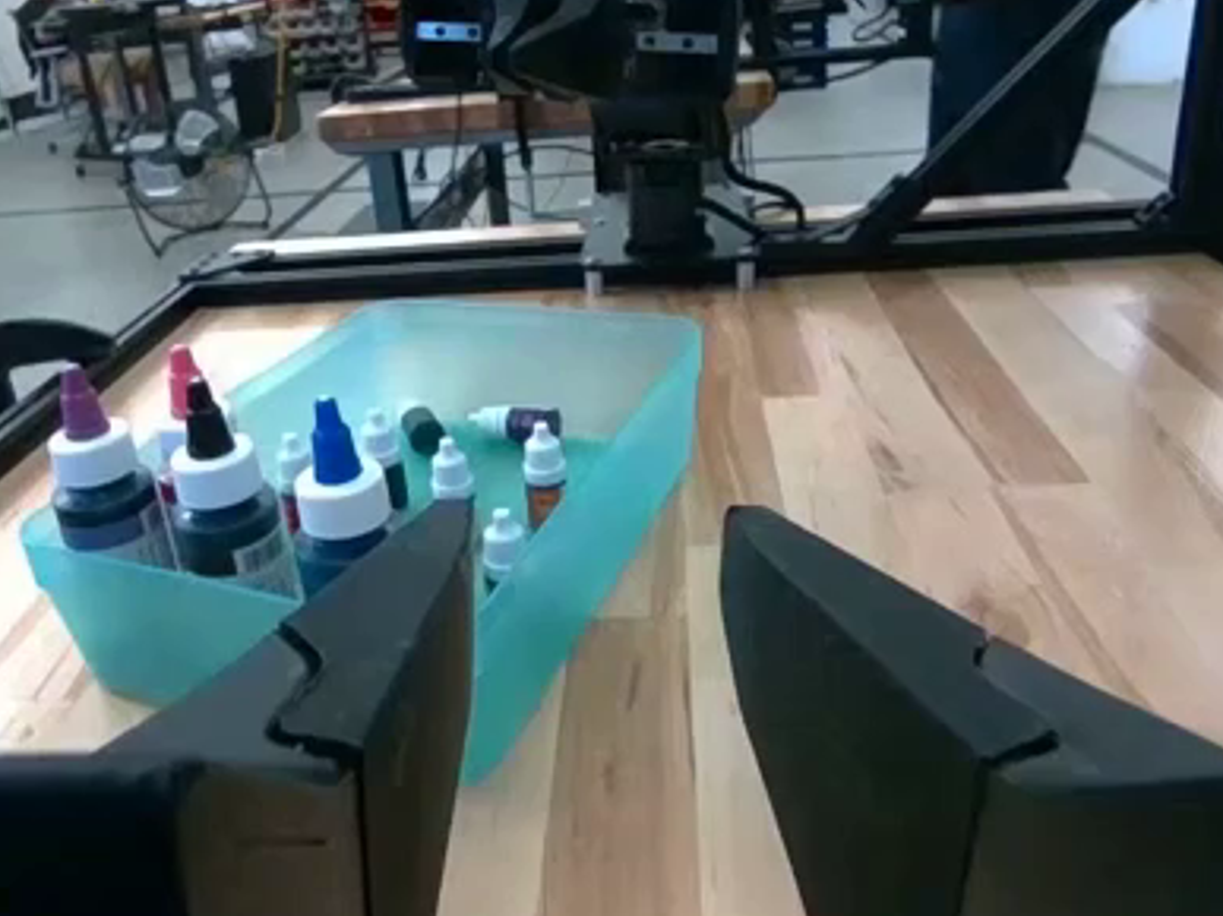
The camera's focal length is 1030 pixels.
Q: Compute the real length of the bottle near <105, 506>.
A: Approx. 0.068 metres
